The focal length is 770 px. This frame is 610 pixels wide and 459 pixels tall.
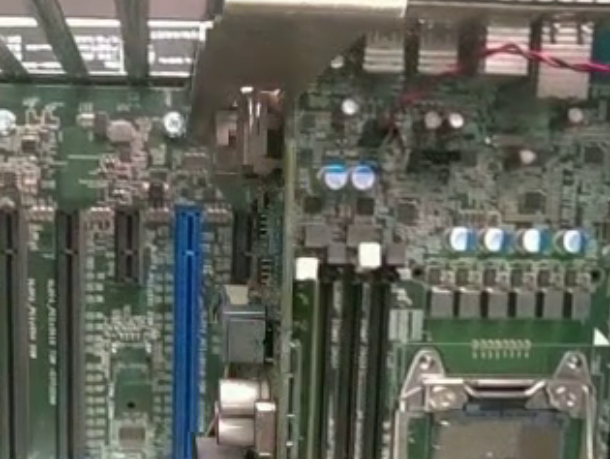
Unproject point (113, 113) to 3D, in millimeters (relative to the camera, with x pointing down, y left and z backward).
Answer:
(-40, 66, -264)

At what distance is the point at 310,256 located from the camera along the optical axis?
274mm

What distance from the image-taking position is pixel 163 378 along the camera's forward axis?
266 millimetres

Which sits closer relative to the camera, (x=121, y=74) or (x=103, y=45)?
(x=103, y=45)

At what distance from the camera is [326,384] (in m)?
0.273

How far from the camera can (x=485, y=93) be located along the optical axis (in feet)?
0.943

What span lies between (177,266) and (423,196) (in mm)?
91

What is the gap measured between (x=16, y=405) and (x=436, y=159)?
0.169m

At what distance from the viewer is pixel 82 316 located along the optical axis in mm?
259

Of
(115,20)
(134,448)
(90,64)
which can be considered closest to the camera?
(115,20)

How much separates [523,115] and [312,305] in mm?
102

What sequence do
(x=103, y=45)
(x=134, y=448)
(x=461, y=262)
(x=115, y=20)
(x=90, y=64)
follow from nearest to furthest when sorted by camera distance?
(x=115, y=20), (x=103, y=45), (x=90, y=64), (x=134, y=448), (x=461, y=262)

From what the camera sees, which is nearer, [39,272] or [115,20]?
[115,20]

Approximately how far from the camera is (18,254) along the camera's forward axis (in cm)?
24.8

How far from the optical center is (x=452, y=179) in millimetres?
286

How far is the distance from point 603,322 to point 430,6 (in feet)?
0.438

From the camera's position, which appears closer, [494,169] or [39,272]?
[39,272]

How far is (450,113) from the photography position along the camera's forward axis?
28.2cm

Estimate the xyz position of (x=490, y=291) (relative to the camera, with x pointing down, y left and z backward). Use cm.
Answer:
(2.3, -6.6, -28.7)

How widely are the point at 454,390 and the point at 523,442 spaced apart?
1.37 inches

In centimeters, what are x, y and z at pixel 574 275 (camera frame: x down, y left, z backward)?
(1.8, -9.7, -29.4)

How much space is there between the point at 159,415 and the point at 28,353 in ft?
0.170

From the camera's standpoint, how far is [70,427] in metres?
0.256
